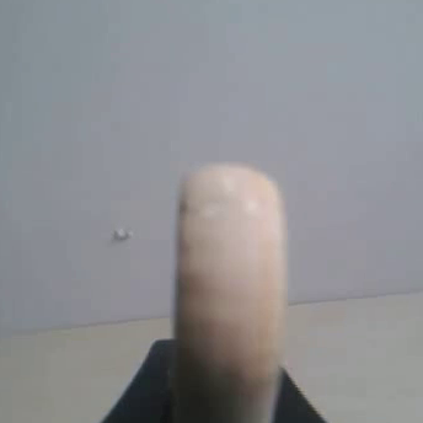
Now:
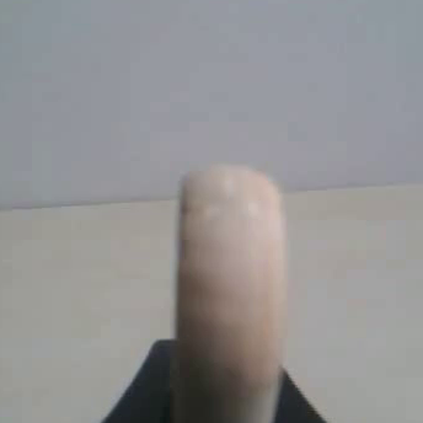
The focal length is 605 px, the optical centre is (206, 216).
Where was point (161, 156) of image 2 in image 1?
[349, 262]
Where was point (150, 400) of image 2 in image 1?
on the gripper
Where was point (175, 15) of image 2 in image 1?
[350, 161]
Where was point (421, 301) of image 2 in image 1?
out of view
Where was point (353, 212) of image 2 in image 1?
out of view
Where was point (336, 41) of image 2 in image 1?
out of view
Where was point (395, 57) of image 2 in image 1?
out of view
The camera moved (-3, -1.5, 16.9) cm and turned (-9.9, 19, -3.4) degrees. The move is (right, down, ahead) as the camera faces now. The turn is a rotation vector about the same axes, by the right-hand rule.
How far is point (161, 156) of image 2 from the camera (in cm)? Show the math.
Same point in image 1: (349, 262)
Lens distortion: small
Corrected for the turn = (349, 262) rotated by (9.9, -19, 3.4) degrees = (145, 159)
Parallax in x = 145 − 161 = -16 px
Pixels from centre = 145 − 206 = -61 px
Depth = (focal length × move right − pixels from centre × move ahead) / parallax = (605 × (-3) − (-61) × 16.9) / (-16) = (-1815 − (-1030.9)) / (-16) = -784.1 / (-16) = 49.0 cm
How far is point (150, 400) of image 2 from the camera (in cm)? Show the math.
Same point in image 1: it moves with the camera, so can't triangulate
Estimated depth ≈ 9.2 cm
